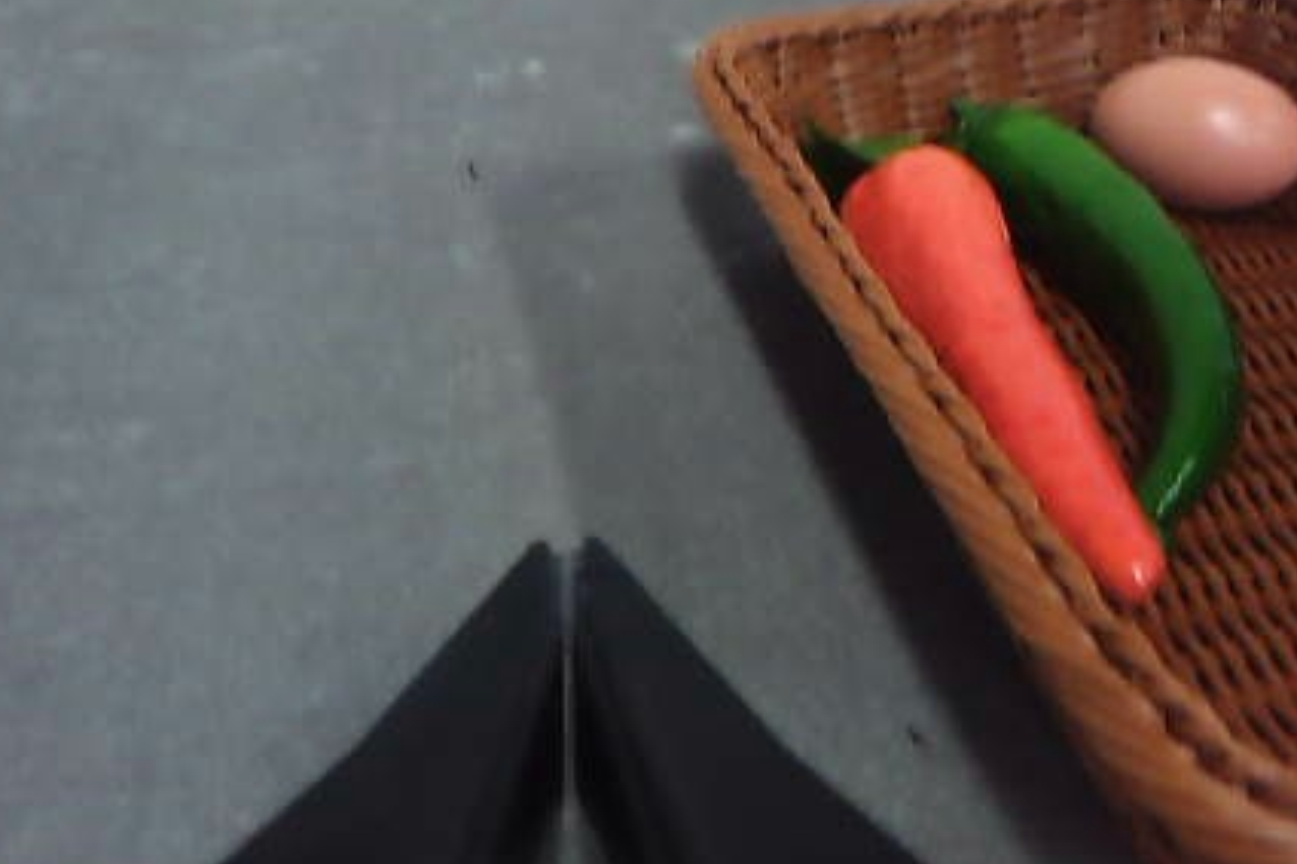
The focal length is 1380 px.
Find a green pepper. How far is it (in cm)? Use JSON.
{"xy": [1133, 282], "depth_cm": 34.5}
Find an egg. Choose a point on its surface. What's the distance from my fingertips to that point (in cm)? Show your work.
Where the fingertips would meet: at (580, 579), depth ≈ 12.3 cm
Egg: at (1200, 129), depth ≈ 39.3 cm
Forward = object depth - fingertip depth = 39.3 - 12.3 = 27.0 cm
Right of the fingertips ≈ 17.7 cm
Down from the fingertips ≈ -6.2 cm
Total distance = √(forward² + right² + down²) = √(27.0² + 17.7² + (-6.2)²) = 32.9 cm
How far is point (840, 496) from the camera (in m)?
0.338
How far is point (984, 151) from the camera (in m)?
0.402
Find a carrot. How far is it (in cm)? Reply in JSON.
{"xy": [990, 343], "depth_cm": 31.6}
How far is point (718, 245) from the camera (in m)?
0.441
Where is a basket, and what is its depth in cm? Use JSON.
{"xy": [914, 428], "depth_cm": 26.1}
